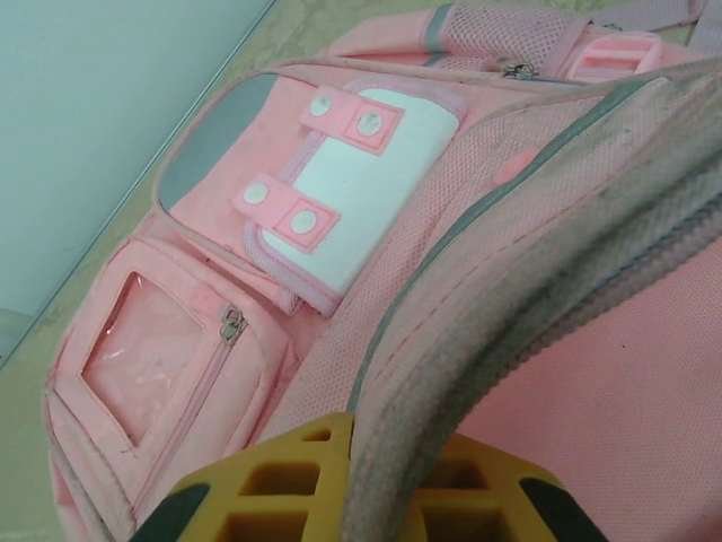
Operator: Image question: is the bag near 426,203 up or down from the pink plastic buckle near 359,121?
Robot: Down
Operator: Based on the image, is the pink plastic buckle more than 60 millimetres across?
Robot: Nope
